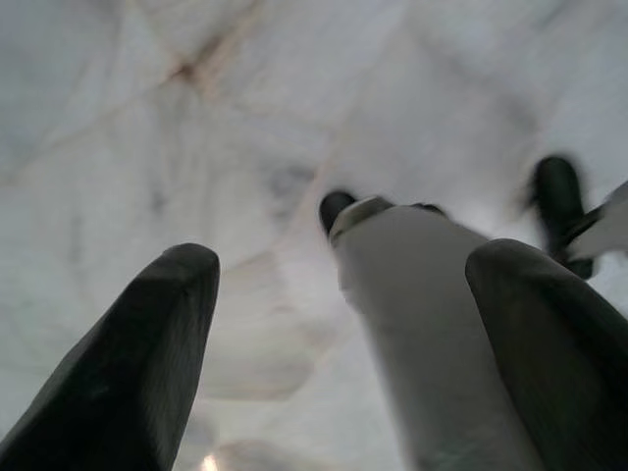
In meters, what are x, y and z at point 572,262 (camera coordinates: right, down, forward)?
(0.354, 0.039, 0.554)

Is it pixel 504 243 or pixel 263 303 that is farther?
pixel 263 303

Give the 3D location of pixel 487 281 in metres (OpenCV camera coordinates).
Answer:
(0.039, 0.011, 0.092)

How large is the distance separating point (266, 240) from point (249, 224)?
0.038 meters

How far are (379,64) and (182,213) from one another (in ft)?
1.283

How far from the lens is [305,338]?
680 millimetres

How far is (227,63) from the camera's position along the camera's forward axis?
24.06 inches

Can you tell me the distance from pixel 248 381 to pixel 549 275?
27.28 inches

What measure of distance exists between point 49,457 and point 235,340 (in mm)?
665

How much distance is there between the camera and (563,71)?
585mm

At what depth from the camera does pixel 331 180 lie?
632 mm

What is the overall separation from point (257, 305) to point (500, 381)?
61.0 centimetres

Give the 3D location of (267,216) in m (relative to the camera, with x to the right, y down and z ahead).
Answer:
(-0.085, -0.030, 0.646)

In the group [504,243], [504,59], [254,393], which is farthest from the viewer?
[254,393]

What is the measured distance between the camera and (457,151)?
61.3cm

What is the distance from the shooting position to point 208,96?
0.621 metres

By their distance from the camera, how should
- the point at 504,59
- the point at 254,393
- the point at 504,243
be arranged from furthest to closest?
the point at 254,393
the point at 504,59
the point at 504,243

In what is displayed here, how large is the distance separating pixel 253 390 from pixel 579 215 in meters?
0.594

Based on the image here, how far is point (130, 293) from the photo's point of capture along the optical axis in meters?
0.070

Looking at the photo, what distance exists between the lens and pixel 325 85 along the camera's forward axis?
60.8 centimetres

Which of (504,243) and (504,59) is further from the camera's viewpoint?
(504,59)

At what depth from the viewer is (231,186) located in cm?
64.1

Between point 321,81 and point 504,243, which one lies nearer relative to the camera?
point 504,243
